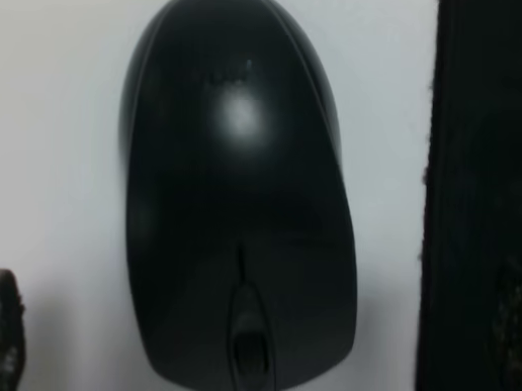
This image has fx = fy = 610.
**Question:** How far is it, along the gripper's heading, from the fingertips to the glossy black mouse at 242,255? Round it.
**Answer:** About 1 in

